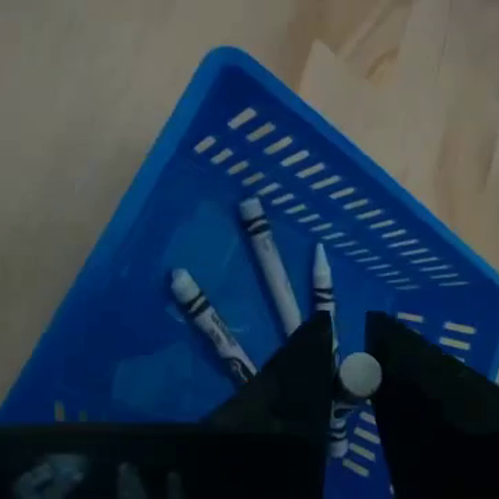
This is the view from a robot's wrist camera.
distance camera the silver-grey crayon
[A] 16.1 centimeters [B] 8.6 centimeters
[B]

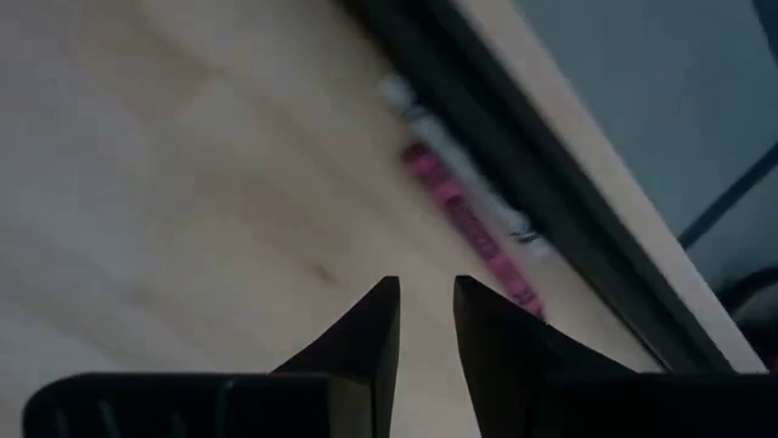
distance camera the black frame rail at (535,134)
[A] 6.5 centimeters [B] 22.7 centimeters [C] 12.1 centimeters
[C]

